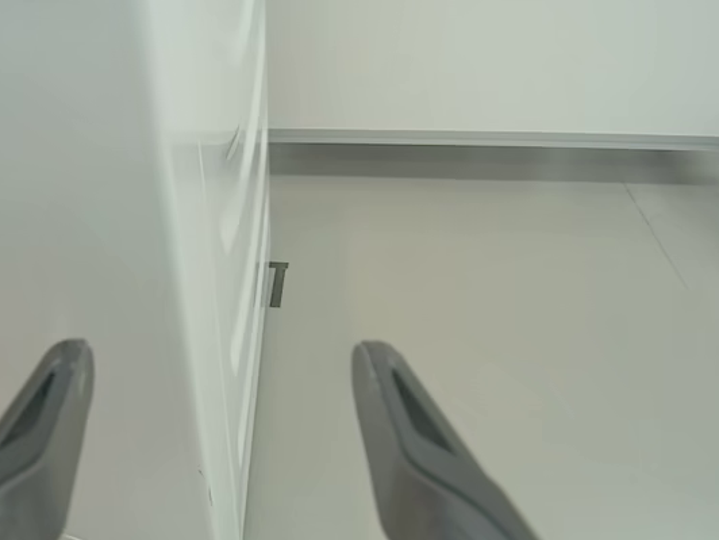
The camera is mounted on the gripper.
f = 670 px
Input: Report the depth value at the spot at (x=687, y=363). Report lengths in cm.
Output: Approximately 69.3 cm
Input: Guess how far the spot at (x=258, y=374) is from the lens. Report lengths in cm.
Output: Approximately 62.3 cm
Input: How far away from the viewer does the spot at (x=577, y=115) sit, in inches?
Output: Approximately 35.0 in
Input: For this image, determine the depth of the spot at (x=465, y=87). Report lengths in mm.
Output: Approximately 862 mm
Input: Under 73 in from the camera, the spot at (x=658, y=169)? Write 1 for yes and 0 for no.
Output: 1
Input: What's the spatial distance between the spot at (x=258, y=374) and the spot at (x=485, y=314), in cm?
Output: Approximately 25.2 cm
